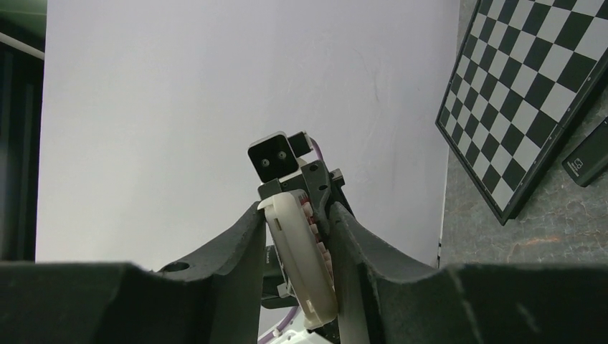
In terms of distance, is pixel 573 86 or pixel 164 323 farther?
pixel 573 86

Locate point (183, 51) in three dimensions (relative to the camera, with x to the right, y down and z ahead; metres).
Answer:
(-0.273, -0.281, 0.711)

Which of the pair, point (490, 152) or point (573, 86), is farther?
point (490, 152)

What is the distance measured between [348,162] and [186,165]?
379 millimetres

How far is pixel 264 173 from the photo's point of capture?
1.001ft

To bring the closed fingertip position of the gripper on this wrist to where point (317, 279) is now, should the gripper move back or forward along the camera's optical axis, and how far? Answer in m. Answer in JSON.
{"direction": "back", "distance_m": 0.034}

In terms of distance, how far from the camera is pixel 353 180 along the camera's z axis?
2.408ft

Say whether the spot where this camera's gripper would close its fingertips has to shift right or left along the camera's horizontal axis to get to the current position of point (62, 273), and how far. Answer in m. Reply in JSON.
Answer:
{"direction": "left", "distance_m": 0.025}

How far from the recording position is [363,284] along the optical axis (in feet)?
0.239

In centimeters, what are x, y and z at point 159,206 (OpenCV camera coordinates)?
(-33.4, 7.9, 72.2)

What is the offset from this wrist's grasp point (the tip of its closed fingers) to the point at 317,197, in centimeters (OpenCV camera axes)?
(1.3, 0.2, 8.7)

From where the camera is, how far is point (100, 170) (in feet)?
2.340

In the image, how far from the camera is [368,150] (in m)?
0.733

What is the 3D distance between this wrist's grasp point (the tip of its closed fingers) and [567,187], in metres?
0.383

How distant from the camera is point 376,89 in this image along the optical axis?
0.729 m

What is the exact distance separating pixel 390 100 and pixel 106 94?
2.163ft

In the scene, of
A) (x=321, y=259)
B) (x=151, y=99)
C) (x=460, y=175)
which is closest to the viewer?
(x=321, y=259)

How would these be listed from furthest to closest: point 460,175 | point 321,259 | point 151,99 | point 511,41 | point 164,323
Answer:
point 151,99 > point 460,175 > point 511,41 > point 321,259 > point 164,323

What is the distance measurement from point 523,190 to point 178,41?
73.0 centimetres

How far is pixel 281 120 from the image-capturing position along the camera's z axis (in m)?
0.724

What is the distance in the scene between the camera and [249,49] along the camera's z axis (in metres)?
0.716

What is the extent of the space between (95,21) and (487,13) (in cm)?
81.0

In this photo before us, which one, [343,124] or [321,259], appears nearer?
[321,259]

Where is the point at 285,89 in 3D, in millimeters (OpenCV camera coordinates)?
(-39, -195, 722)

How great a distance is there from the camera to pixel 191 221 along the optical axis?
726mm

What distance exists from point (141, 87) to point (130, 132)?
0.109 meters

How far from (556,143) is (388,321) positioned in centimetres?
41.8
